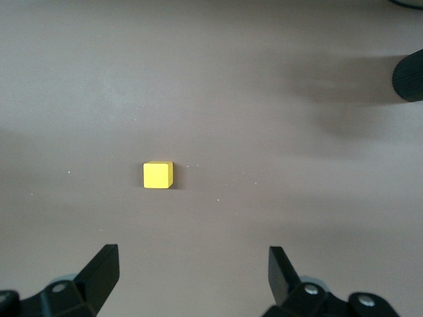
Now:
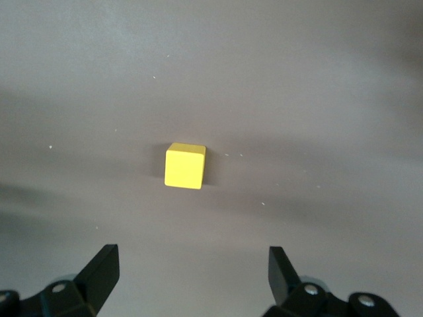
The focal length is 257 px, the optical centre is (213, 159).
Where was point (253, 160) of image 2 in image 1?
[206, 168]
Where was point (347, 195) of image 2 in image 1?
[278, 188]
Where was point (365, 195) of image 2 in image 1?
[291, 186]
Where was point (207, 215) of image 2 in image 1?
[179, 212]
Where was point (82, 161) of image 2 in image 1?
[90, 180]
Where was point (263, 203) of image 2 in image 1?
[218, 199]
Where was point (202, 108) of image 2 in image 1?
[168, 136]
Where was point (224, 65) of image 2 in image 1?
[179, 107]
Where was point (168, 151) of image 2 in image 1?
[144, 164]
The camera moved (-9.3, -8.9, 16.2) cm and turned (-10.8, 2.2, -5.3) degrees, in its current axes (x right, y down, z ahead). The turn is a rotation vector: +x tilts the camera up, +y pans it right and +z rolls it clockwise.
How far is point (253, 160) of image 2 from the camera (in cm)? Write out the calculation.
Same point in image 1: (206, 168)
Lens distortion: small
With the camera's turn undone = (206, 168) rotated by (10.8, -2.2, 5.3) degrees = (197, 118)
Shift in x = 197 - 253 = -56 px
Pixels from centre = 197 - 213 = -16 px
Depth = (focal length * move right - pixels from centre * move ahead) / shift = (257 * (-9.3) - (-16) * 16.2) / (-56) = (-2390.1 - (-259.2)) / (-56) = -2130.9 / (-56) = 38.1 cm
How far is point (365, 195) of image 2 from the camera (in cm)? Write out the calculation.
Same point in image 1: (291, 186)
Lens distortion: small
With the camera's turn undone = (291, 186) rotated by (10.8, -2.2, 5.3) degrees = (279, 144)
Shift in x = 279 - 365 = -86 px
Pixels from centre = 279 - 213 = 66 px
Depth = (focal length * move right - pixels from centre * move ahead) / shift = (257 * (-9.3) - 66 * 16.2) / (-86) = (-2390.1 - 1069.2) / (-86) = -3459.3 / (-86) = 40.2 cm
